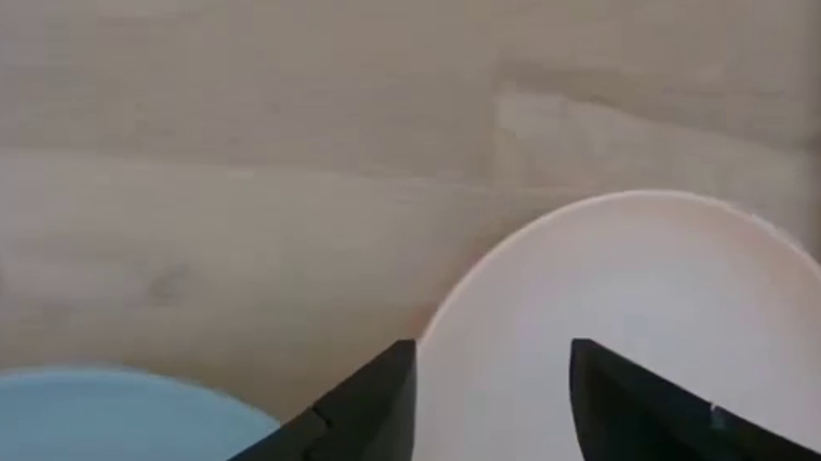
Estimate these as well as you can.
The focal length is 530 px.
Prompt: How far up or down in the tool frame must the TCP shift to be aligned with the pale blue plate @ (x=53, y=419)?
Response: Down: 3.4 centimetres.

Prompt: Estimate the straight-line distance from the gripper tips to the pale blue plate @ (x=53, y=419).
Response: About 12.5 centimetres.

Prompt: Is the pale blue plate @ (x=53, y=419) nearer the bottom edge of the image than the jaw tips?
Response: Yes.

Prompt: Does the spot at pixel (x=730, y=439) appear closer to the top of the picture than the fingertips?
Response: No.

